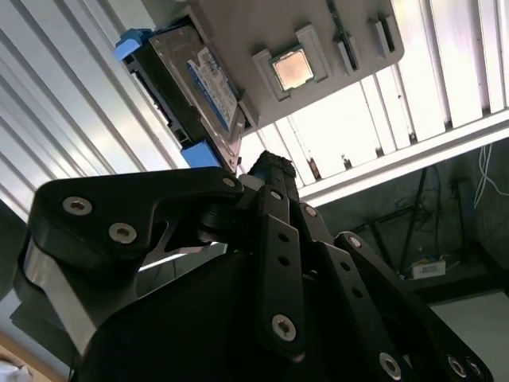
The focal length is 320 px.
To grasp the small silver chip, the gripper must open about 3.4 centimetres.
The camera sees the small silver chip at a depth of 31.5 centimetres.
